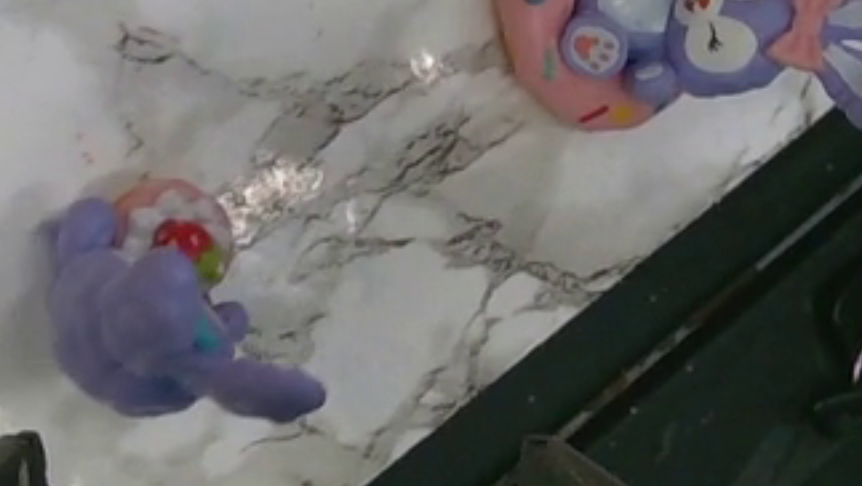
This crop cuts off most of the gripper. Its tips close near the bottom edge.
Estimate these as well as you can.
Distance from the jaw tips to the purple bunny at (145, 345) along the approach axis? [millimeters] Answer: 27 mm
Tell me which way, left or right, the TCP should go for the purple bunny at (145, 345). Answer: Left
